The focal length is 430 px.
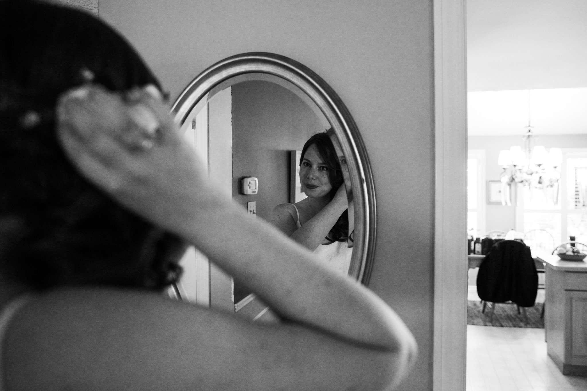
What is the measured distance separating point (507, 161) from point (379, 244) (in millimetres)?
4475

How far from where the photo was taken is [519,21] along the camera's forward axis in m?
2.51

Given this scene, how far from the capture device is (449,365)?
1180 millimetres

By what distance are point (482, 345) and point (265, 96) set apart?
3.74 metres

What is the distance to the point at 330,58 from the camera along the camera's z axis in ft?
4.10

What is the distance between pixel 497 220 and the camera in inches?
269

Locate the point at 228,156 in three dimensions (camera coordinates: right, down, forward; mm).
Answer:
(-197, -118, 1312)

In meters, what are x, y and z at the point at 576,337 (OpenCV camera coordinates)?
(2.15, 1.08, 3.29)

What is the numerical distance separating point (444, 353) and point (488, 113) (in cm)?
561

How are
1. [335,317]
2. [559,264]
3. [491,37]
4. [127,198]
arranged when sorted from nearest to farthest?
[127,198], [335,317], [491,37], [559,264]

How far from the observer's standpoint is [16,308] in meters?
0.34

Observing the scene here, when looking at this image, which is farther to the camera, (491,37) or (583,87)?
(583,87)

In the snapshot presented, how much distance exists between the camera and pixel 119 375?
1.07 ft

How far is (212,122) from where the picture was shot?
1349 mm

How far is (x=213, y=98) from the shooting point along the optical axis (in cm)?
134

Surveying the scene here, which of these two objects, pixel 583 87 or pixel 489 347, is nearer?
pixel 489 347

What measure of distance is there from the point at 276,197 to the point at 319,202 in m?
0.13

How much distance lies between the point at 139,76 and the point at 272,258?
0.18 metres

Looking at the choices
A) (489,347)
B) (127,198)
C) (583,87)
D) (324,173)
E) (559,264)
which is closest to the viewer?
(127,198)

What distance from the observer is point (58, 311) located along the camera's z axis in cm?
34

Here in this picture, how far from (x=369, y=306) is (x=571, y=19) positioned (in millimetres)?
2811

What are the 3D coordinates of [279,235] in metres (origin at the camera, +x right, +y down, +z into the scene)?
(-0.01, 0.03, 0.36)

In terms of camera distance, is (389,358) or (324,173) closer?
(389,358)
